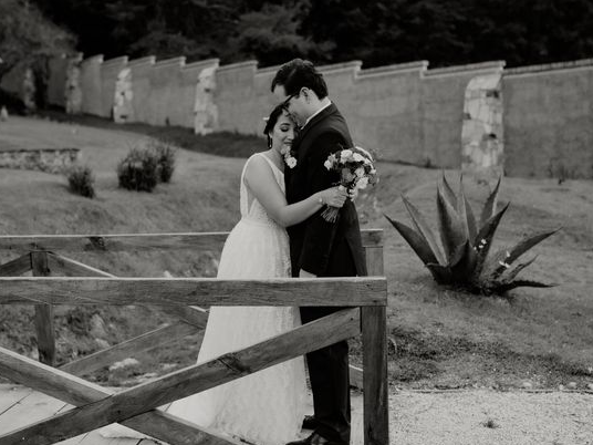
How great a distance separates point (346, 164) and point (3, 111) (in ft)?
87.6

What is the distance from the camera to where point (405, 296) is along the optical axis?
8253 mm

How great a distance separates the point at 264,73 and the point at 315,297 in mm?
22529

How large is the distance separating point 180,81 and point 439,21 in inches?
493

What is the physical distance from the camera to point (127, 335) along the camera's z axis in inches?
367

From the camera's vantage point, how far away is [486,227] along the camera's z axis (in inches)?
322

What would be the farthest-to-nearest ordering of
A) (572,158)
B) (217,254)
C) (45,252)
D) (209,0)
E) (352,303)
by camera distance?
(209,0)
(572,158)
(217,254)
(45,252)
(352,303)

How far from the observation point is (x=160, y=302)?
3420mm

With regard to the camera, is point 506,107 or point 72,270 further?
point 506,107

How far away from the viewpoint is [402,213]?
14.1 m

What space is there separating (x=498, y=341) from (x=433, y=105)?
14170 mm

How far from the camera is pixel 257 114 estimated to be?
26.0 m

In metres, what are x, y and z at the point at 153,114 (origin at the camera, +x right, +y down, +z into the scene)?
(-5.56, -4.19, 31.19)

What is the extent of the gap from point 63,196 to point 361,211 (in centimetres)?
585

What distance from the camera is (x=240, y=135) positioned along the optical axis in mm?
26360

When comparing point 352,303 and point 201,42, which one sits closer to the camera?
point 352,303

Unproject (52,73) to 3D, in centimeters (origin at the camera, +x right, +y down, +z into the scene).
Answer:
(-1128, -688, 3698)

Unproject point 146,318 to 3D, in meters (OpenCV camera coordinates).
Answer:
(-1.82, 1.16, 9.78)

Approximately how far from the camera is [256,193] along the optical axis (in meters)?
4.26

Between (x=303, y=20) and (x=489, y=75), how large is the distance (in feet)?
60.7

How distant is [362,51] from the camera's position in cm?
3572

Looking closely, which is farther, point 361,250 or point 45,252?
point 45,252

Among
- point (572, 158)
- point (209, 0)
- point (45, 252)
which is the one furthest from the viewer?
point (209, 0)
